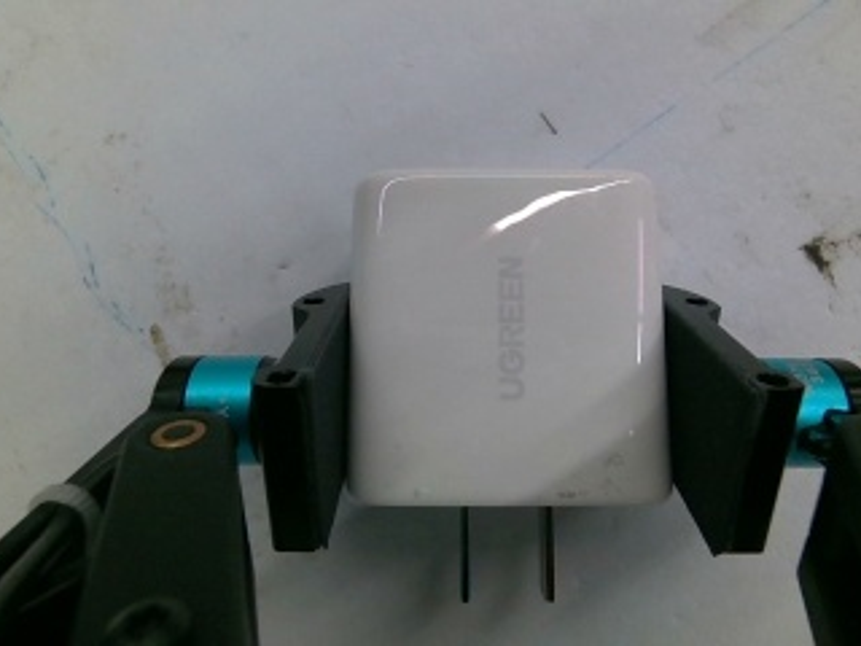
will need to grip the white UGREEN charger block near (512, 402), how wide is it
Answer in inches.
Approx. 1.7 in

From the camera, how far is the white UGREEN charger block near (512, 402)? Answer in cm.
Approx. 8.0 cm

